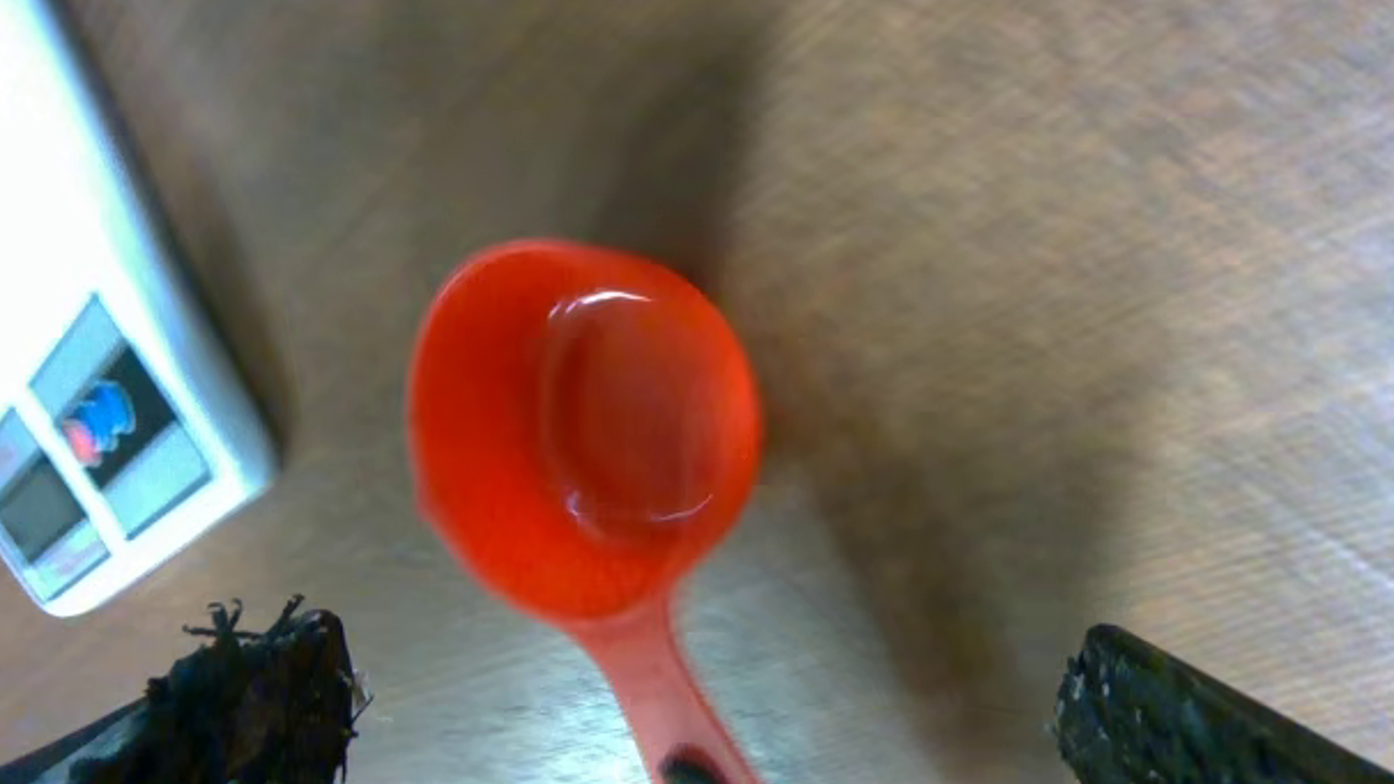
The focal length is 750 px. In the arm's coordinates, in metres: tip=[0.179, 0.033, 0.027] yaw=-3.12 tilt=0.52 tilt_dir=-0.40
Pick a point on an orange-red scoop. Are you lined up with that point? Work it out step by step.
Orange-red scoop: pixel (583, 408)
Where the gripper would land: (825, 541)
Offset right in the image ≈ -0.044 m
Offset up in the image ≈ 0.020 m
Image right, in the arm's axes = (cos(yaw), sin(yaw)) = (cos(-3.12), sin(-3.12)) = (-1.000, -0.022)
Image up, in the arm's axes = (-sin(yaw), cos(yaw)) = (0.022, -1.000)
Move = offset right × image right + offset up × image up = -0.044 × (-1.000, -0.022) + 0.020 × (0.022, -1.000) = (0.044, -0.019) m
Goal = tip + move = (0.179, 0.033) + (0.044, -0.019) = (0.223, 0.014) m
Distance to move = √(0.044² + (-0.019)²) = 0.048 m
Lined up (within 0.02 m)? 0.048 ≥ 0.02, so no
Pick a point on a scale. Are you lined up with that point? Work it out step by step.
Scale: pixel (129, 440)
Where the gripper would land: (825, 541)
Offset right in the image ≈ -0.194 m
Offset up in the image ≈ -0.007 m (measured parallel to the ground, though from here the point appears above the landing spot)
Image right, in the arm's axes = (cos(yaw), sin(yaw)) = (cos(-3.12), sin(-3.12)) = (-1.000, -0.022)
Image up, in the arm's axes = (-sin(yaw), cos(yaw)) = (0.022, -1.000)
Move = offset right × image right + offset up × image up = -0.194 × (-1.000, -0.022) + (-0.007) × (0.022, -1.000) = (0.194, 0.011) m
Goal = tip + move = (0.179, 0.033) + (0.194, 0.011) = (0.373, 0.044) m
Distance to move = √(0.194² + 0.011²) = 0.194 m
Lined up (within 0.02 m)? 0.194 ≥ 0.02, so no
